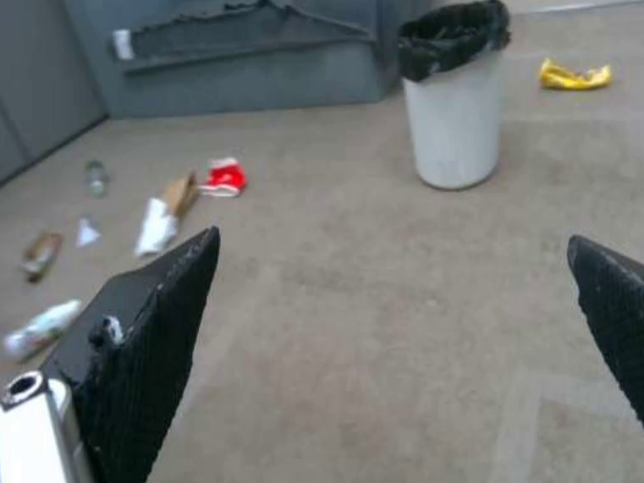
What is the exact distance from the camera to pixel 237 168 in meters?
1.24

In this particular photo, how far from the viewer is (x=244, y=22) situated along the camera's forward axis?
1503 mm

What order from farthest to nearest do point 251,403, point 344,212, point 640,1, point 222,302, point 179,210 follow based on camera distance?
point 640,1, point 179,210, point 344,212, point 222,302, point 251,403

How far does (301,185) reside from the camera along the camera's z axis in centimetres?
115.5

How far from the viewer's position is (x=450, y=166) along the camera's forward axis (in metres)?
0.93

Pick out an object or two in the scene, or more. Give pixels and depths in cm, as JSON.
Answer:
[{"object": "bin", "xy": [457, 122], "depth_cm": 88.3}]

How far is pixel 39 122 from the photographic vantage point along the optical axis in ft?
6.26

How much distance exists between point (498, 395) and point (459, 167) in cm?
45.9

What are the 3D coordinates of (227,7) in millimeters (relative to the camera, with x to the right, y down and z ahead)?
(-337, -627, 1514)

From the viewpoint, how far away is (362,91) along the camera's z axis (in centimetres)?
145.4

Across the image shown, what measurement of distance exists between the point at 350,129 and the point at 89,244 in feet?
2.67

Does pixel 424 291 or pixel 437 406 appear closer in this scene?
pixel 437 406

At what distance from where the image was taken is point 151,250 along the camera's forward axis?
3.528ft

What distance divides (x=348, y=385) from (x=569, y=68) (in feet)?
3.70

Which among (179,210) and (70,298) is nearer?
(70,298)

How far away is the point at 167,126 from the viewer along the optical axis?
180.9 centimetres

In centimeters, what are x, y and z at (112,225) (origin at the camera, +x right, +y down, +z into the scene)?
(-62.5, -3.5, 127.3)

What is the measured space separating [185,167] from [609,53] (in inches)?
55.95
